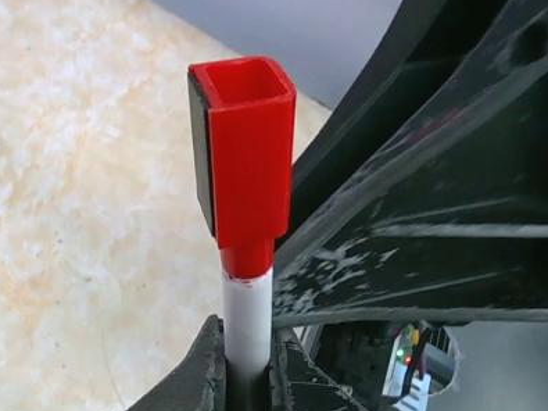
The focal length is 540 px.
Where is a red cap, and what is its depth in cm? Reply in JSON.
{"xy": [249, 95], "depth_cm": 7.2}
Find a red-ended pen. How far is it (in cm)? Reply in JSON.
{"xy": [236, 195], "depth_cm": 7.3}
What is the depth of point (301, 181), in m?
0.131
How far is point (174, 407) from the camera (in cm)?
8.6
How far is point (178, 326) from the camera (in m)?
0.437
